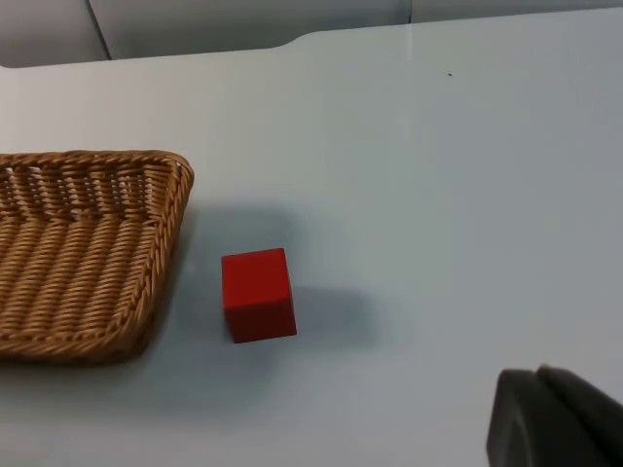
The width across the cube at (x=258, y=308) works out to 2 inches.
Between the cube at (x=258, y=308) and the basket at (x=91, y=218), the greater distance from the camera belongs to the basket.
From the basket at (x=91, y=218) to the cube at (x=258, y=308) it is 8 inches.
